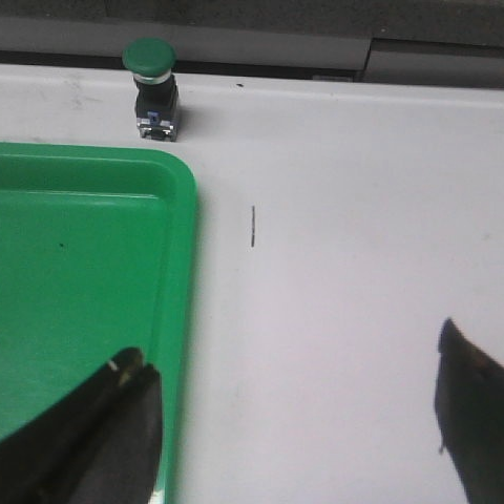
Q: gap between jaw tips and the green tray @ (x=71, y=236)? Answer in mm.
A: 305 mm
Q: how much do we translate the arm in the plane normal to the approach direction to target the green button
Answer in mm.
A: left 106 mm / up 63 mm
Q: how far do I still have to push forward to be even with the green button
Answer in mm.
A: 302 mm
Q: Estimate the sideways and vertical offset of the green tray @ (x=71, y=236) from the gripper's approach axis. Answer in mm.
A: left 159 mm / down 59 mm
